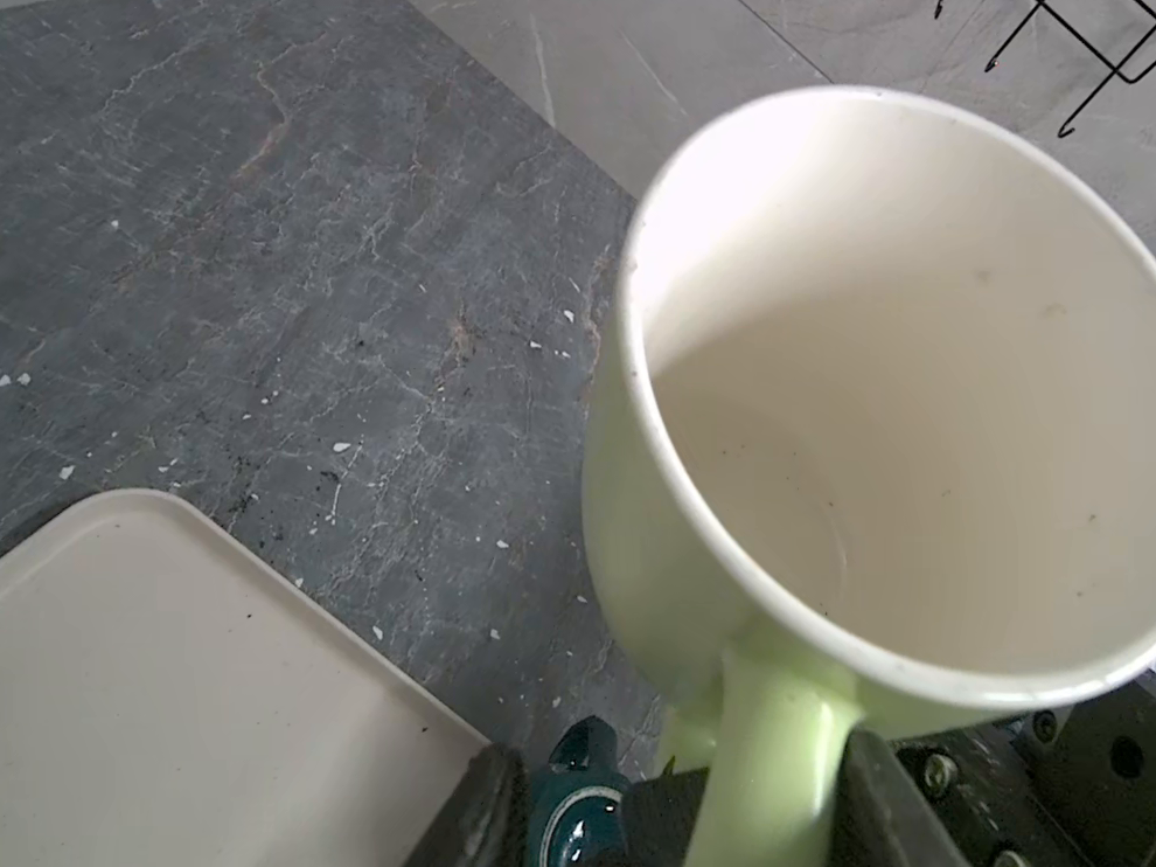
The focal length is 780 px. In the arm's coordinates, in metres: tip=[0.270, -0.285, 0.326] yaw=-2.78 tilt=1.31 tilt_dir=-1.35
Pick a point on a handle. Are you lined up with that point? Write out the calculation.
Handle: pixel (754, 840)
Spot straight below the gripper: (673, 794)
Gap right in the picture: about 0.000 m
Gap up in the picture: about -0.009 m
Picture right, in the arm's axes = (cos(yaw), sin(yaw)) = (cos(-2.78), sin(-2.78)) = (-0.935, -0.354)
Picture up, in the arm's axes = (-sin(yaw), cos(yaw)) = (0.354, -0.935)
Move = gap right * picture right + gap up * picture up = 0.000 * (-0.935, -0.354) + (-0.009) * (0.354, -0.935) = (-0.003, 0.008) m
New position = tip + move = (0.270, -0.285) + (-0.003, 0.008) = (0.267, -0.277) m
Distance to move = sqrt((-0.003)^2 + 0.008^2) = 0.009 m
Lined up (within 0.02 m)? 0.009 < 0.02, so yes
